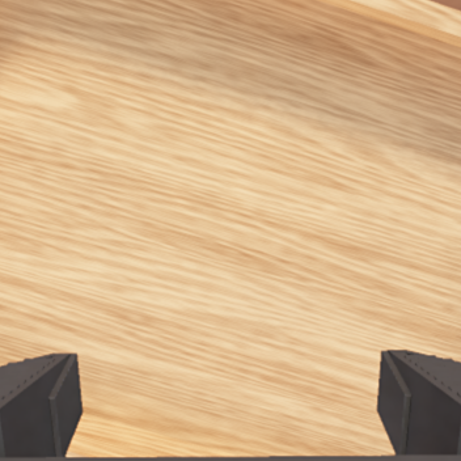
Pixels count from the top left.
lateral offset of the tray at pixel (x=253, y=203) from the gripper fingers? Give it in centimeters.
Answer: 1.2 cm to the right
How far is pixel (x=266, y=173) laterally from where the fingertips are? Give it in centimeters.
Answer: 1.7 cm to the right
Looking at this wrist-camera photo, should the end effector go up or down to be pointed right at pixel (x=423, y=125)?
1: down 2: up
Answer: 2
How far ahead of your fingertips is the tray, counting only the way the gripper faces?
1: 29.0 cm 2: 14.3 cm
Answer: 2
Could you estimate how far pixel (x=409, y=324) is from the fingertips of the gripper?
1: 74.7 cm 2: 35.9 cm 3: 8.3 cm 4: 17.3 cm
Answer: 4
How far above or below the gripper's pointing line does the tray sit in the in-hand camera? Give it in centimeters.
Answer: 1.3 cm up
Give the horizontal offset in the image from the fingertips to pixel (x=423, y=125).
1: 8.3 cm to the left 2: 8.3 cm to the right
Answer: 2
